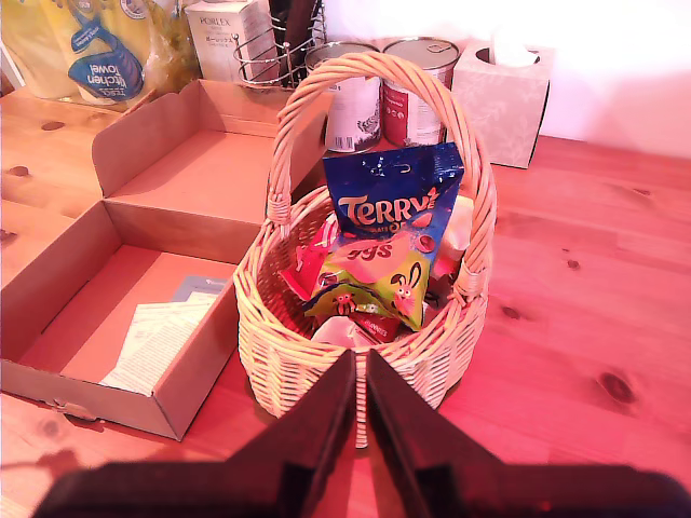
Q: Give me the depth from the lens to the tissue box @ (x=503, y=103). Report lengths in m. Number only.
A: 0.592
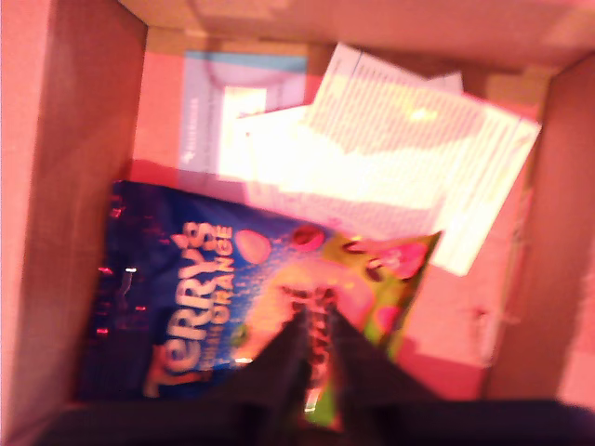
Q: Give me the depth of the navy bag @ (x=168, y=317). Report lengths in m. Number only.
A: 0.197
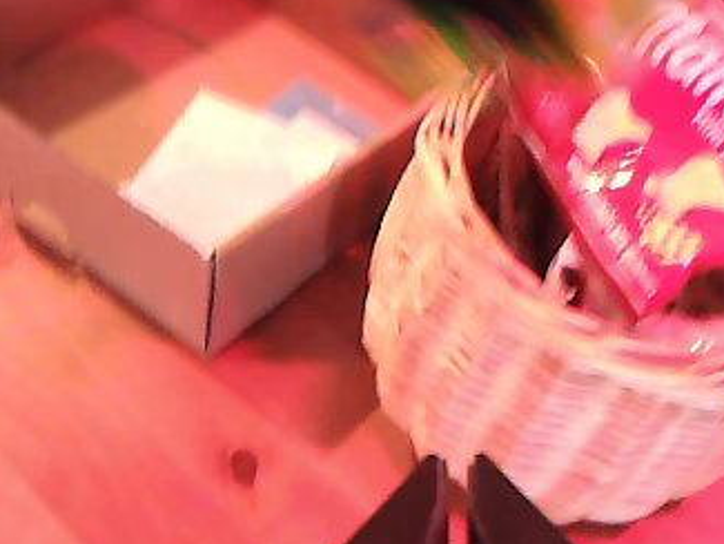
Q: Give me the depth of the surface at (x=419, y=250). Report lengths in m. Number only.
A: 0.352
